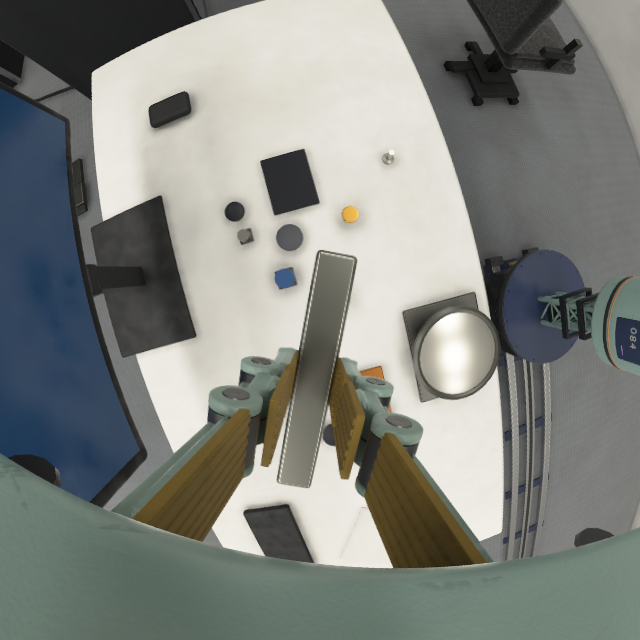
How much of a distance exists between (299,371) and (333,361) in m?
0.023

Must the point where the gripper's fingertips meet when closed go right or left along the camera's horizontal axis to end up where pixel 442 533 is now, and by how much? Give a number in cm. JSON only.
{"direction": "right", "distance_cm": 3.3}

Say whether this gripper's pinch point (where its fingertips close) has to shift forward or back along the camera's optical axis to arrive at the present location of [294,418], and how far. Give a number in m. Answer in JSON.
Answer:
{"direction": "forward", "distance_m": 0.020}

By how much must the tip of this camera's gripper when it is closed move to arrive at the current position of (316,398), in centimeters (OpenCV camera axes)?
(0.2, 1.1, 1.8)

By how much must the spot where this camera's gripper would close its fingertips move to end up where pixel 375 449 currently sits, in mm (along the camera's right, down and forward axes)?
(25, 8, -78)

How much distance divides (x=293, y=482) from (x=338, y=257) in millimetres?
162

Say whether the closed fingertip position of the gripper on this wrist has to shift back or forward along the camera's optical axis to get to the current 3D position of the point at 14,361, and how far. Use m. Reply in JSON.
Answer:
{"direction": "forward", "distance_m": 0.087}

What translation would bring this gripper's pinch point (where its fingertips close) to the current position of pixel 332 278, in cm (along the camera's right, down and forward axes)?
(1.2, -6.6, 0.7)

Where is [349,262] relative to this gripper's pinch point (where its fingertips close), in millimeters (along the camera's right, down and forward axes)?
(22, -76, 5)

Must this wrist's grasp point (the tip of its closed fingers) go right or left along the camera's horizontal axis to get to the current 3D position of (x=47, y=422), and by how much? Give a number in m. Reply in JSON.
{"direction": "left", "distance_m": 0.348}

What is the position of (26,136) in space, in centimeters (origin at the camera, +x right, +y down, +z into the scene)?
(-46.3, -29.0, 31.9)

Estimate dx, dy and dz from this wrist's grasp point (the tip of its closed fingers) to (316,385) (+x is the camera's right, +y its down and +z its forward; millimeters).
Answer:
(2, 2, 16)

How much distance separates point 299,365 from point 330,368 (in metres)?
0.020

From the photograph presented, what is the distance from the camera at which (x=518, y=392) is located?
59.02 inches

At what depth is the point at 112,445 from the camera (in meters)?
0.430

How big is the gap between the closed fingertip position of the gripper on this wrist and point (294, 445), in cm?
5.3

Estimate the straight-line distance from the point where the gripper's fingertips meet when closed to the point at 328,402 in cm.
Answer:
2.6

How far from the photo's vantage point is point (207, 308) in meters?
0.705

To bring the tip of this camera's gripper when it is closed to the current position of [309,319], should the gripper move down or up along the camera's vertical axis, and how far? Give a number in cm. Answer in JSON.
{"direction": "up", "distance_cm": 4.1}

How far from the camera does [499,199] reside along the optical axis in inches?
53.89
